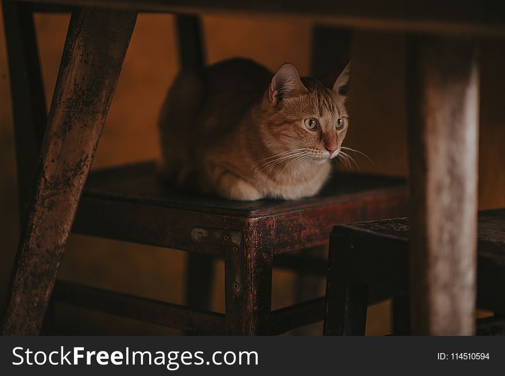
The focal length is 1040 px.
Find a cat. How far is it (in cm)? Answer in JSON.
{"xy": [252, 130], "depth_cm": 151.0}
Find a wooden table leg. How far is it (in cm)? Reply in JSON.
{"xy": [443, 183], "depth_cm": 107.4}
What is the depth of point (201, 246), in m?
1.429
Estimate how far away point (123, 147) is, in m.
2.088
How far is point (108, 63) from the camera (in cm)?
130.8
